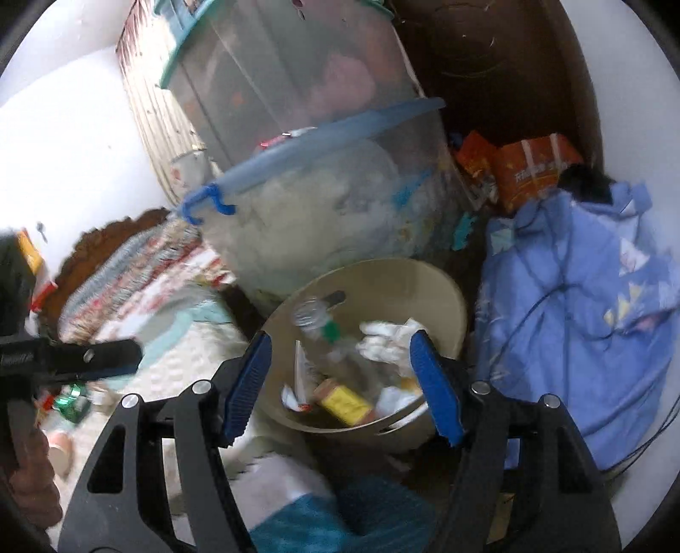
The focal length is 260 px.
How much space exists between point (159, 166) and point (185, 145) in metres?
0.75

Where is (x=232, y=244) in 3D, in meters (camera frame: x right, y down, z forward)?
(-0.194, -0.052, 0.443)

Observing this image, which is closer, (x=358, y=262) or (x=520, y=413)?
(x=520, y=413)

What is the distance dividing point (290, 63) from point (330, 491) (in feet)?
1.46

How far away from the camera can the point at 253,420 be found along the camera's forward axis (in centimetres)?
18.0

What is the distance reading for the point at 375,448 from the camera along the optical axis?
7.92 inches

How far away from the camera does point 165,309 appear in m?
0.50

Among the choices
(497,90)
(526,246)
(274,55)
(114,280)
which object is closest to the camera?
(274,55)

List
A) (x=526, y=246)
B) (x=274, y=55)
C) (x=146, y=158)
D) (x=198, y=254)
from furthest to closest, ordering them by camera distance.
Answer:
1. (x=146, y=158)
2. (x=198, y=254)
3. (x=526, y=246)
4. (x=274, y=55)

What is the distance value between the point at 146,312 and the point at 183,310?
1.923ft

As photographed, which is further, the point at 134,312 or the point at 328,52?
the point at 134,312

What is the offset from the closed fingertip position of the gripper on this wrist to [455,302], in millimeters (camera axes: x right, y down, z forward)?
(104, -10, 93)

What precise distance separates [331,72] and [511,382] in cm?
49.8

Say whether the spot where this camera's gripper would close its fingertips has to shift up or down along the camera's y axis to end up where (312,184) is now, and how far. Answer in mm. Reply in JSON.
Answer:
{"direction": "up", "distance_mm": 134}

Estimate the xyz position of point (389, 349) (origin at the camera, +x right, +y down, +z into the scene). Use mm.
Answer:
(51, 79, 262)

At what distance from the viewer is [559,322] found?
27.8 cm

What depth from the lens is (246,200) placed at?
328 millimetres

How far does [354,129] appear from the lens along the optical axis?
0.837 feet

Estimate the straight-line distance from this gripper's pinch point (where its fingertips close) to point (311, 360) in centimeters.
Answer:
17.8

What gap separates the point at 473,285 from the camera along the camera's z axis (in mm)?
509

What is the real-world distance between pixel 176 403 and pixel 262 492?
12.4 centimetres

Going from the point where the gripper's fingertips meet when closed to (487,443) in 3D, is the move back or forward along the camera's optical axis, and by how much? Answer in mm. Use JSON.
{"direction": "back", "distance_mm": 79}

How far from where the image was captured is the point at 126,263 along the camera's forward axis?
1.54 metres

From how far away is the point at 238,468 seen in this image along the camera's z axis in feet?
0.47

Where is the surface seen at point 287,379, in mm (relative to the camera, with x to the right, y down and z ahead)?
(-57, 117, 270)

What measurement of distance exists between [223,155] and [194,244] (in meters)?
1.15
